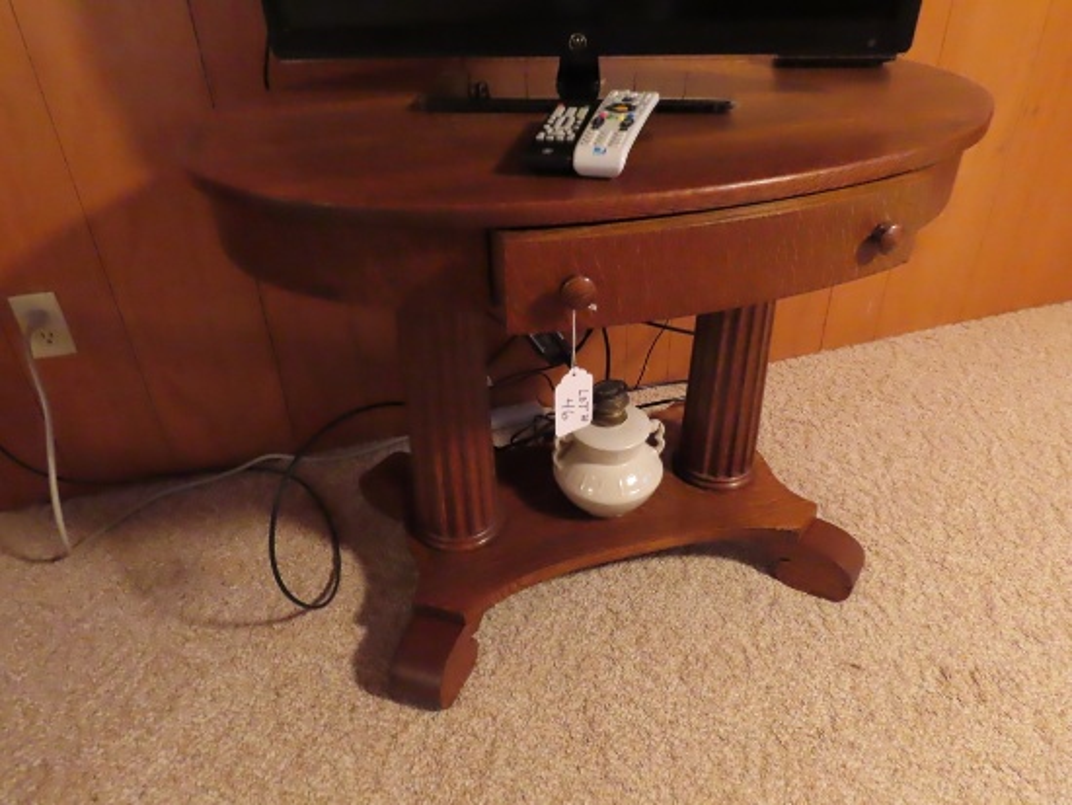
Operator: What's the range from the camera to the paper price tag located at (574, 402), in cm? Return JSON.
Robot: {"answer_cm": 135.2}
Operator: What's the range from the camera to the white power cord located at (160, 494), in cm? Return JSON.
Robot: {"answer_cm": 197.5}
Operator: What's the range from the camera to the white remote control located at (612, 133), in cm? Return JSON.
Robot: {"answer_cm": 123.0}
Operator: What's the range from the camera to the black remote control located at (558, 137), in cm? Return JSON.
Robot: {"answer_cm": 123.0}
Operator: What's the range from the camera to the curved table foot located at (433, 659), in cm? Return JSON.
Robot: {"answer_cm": 154.3}
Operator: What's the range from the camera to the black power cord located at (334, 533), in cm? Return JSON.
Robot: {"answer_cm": 186.8}
